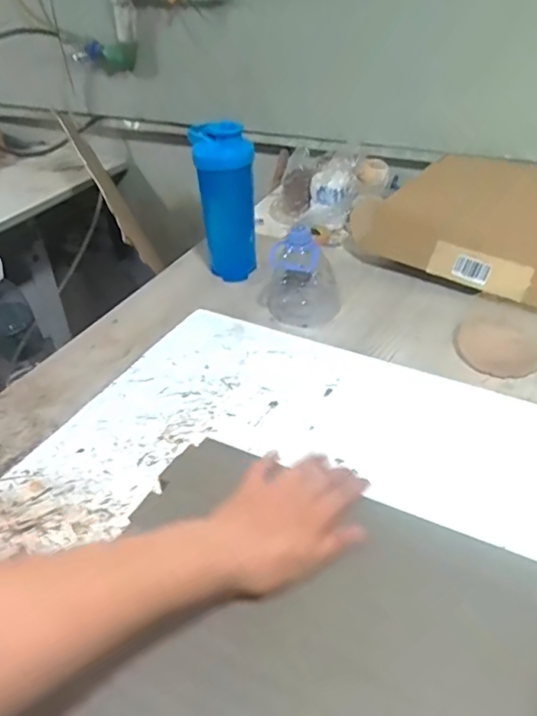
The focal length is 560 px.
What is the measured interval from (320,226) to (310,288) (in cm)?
26.5

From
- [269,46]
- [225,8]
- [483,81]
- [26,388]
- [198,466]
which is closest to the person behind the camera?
[198,466]

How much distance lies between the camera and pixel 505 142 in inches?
56.31

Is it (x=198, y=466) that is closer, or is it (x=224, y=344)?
(x=198, y=466)

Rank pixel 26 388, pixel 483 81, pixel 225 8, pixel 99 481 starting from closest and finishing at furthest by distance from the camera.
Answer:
1. pixel 99 481
2. pixel 26 388
3. pixel 225 8
4. pixel 483 81

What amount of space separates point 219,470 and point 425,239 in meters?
0.609

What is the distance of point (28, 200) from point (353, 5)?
2.758 ft

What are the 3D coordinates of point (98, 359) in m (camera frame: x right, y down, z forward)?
(-0.235, 0.002, 0.775)

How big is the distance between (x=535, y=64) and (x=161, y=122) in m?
0.918

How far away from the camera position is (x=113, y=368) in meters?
0.745

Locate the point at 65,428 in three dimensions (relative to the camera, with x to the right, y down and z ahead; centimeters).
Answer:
(-23.3, 8.1, 64.5)

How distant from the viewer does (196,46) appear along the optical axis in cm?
123.3

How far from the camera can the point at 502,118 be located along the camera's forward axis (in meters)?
1.398

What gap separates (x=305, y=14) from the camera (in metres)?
1.150

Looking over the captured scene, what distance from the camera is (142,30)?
1.180 m

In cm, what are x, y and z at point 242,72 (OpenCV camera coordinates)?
(-5.6, -62.8, 123.5)

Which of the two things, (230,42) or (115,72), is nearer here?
(230,42)

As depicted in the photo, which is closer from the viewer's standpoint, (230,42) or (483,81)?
(230,42)

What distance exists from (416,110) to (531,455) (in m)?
1.062

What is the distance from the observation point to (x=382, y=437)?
620 millimetres

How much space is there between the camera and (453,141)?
1.438 metres

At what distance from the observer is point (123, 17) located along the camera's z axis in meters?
1.125

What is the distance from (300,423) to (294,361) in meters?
0.110
